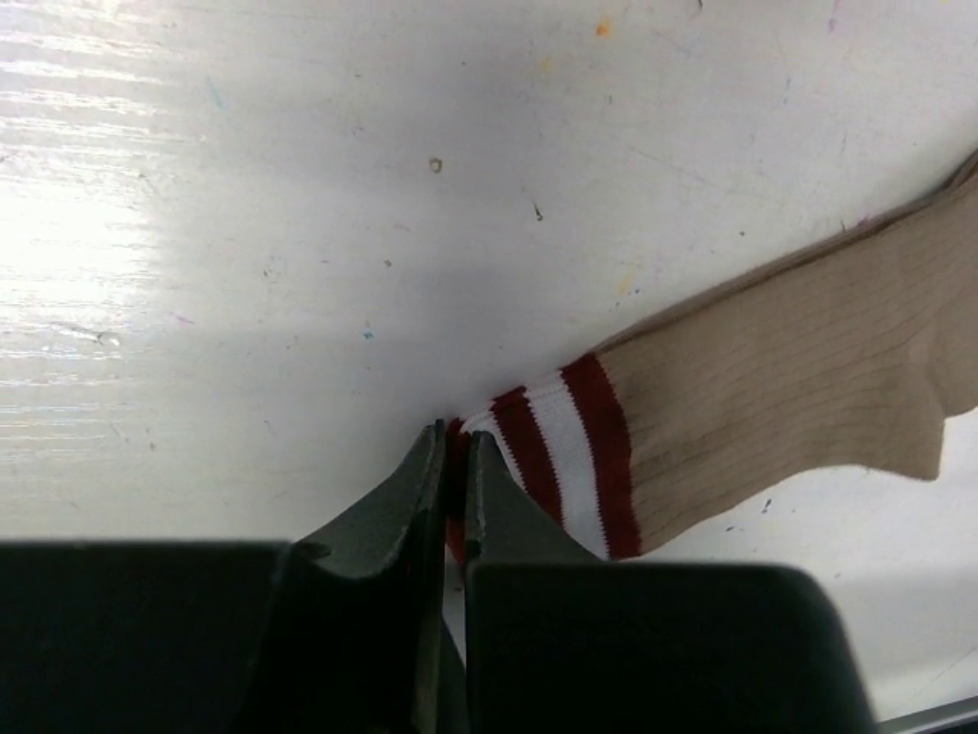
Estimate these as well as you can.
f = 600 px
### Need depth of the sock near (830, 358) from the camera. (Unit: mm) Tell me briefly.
Maybe 184 mm.

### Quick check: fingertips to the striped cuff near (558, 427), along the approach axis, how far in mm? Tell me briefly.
Something like 13 mm.

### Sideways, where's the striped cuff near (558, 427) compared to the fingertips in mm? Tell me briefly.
26 mm to the right or so.

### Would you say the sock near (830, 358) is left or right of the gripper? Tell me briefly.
From what I can see, right.

